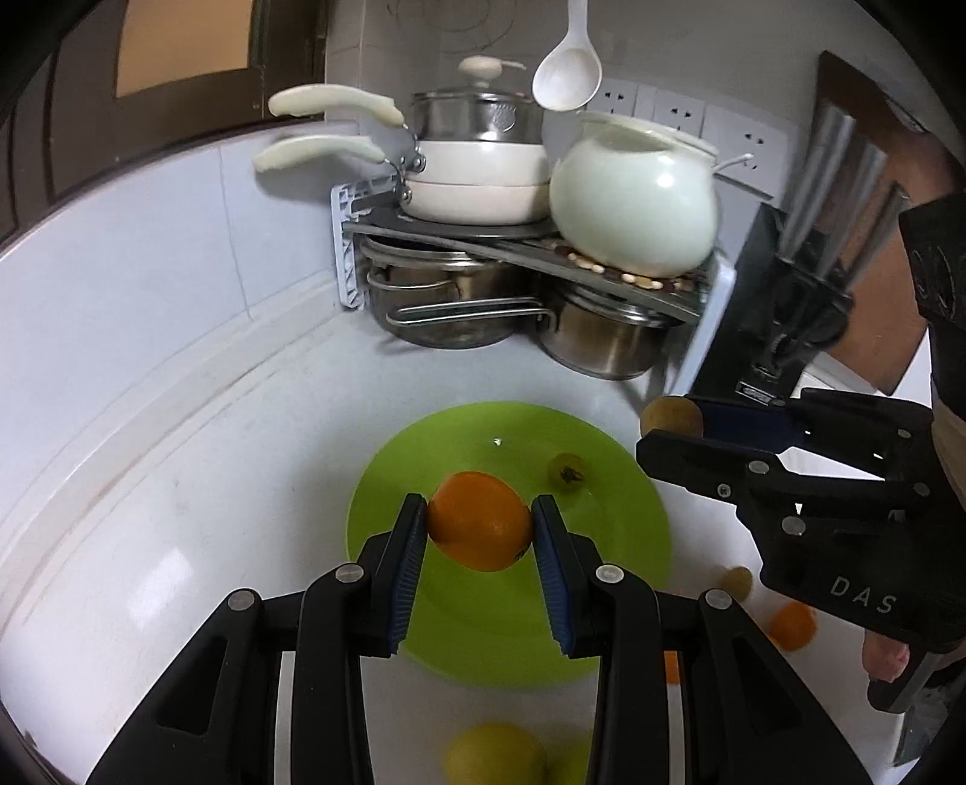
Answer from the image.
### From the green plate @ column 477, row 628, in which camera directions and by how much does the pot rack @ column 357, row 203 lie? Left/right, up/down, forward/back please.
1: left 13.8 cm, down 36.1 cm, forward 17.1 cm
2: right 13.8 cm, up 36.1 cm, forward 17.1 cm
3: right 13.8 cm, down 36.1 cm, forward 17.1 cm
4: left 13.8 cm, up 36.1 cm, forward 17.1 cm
4

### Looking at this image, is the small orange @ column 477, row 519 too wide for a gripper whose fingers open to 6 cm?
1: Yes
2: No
2

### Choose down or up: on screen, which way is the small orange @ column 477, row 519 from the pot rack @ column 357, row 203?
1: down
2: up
1

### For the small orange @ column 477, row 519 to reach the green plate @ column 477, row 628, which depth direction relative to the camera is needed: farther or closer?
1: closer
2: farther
2

